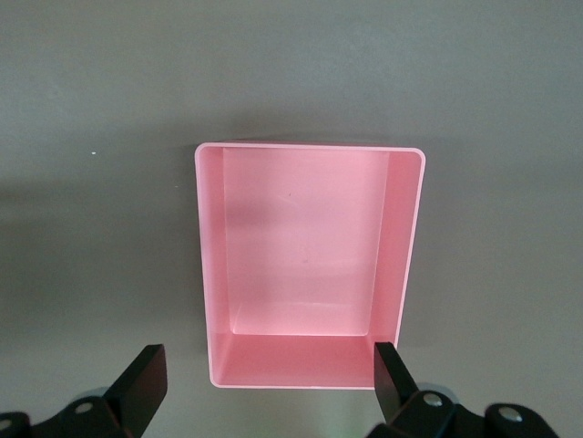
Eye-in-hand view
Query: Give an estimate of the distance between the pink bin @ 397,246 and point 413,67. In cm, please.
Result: Approximately 21.8 cm.
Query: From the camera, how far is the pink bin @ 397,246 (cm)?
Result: Somewhere near 43.5 cm.
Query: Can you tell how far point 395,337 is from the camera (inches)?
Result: About 17.5 in from the camera.
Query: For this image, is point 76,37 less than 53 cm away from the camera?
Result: yes
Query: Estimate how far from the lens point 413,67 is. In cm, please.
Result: About 42.5 cm.
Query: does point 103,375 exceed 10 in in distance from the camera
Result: yes
